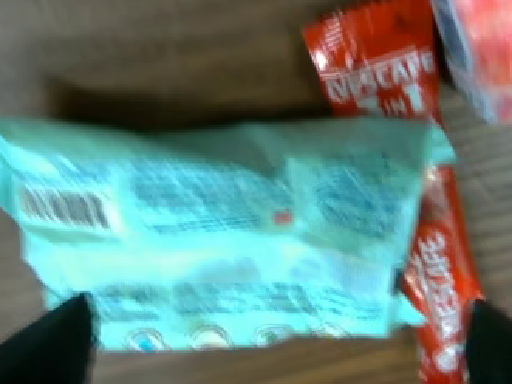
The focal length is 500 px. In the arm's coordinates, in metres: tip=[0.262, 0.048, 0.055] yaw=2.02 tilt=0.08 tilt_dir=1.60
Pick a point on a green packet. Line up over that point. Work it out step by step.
Green packet: pixel (226, 231)
Where the gripper would land: (267, 205)
Error right in the image ≈ -0.010 m
Error up in the image ≈ -0.007 m
Image right, in the arm's axes = (cos(yaw), sin(yaw)) = (cos(2.02), sin(2.02)) = (-0.434, 0.901)
Image up, in the arm's axes = (-sin(yaw), cos(yaw)) = (-0.901, -0.434)
Move = error right × image right + error up × image up = -0.010 × (-0.434, 0.901) + (-0.007) × (-0.901, -0.434) = (0.011, -0.006) m
New position = tip + move = (0.262, 0.048) + (0.011, -0.006) = (0.273, 0.042) m
Distance to move = √(0.011² + (-0.006)²) = 0.013 m
Lined up to begin with (within 0.02 m)? 0.013 < 0.02, so yes
